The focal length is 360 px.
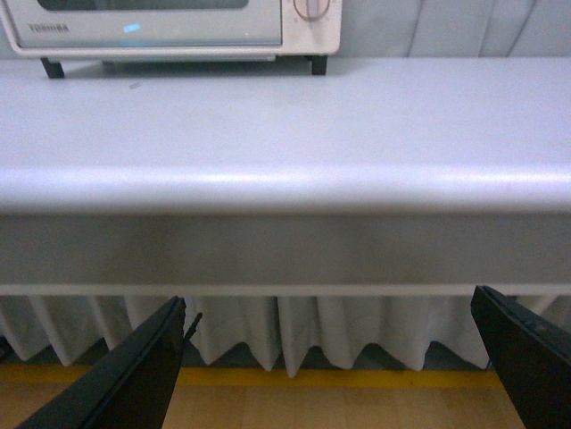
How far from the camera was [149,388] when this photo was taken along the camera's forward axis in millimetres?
79

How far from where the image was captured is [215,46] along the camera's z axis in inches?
16.00

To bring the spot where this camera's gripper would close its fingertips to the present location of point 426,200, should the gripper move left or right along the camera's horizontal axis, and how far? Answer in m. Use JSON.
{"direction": "right", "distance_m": 0.074}

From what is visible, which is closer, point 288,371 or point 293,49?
point 293,49

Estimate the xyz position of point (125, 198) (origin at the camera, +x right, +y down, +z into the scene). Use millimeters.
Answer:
(-94, -12, 206)

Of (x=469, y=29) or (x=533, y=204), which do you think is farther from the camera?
(x=469, y=29)

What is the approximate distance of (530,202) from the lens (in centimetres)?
20.5

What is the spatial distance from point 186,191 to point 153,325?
0.431ft

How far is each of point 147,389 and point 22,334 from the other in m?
1.075

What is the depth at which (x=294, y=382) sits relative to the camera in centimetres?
90.6

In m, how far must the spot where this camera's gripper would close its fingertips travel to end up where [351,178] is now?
0.123

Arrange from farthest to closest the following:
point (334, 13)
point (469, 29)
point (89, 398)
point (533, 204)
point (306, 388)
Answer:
point (306, 388), point (469, 29), point (334, 13), point (533, 204), point (89, 398)

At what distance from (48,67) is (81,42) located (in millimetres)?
48

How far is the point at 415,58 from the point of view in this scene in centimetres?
55.3

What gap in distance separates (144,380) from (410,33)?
578 millimetres

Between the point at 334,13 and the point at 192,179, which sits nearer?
the point at 192,179

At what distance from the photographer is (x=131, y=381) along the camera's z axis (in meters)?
0.072

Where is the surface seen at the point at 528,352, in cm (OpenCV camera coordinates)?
(5.5, 3.0, 7.9)

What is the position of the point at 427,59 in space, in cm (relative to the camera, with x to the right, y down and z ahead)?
(22.3, -25.1, 55.5)

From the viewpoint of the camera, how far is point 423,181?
0.208 metres

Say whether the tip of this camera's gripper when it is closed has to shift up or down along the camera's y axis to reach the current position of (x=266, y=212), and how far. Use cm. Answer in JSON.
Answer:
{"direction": "up", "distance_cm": 2.6}

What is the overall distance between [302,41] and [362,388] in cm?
81.9

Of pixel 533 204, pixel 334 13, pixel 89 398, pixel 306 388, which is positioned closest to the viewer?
pixel 89 398

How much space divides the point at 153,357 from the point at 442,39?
0.607m

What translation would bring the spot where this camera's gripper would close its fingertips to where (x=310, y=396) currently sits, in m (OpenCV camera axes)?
(0.052, 0.420, 0.781)

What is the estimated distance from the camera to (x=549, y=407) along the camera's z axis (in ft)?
0.246

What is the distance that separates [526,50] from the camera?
53.6cm
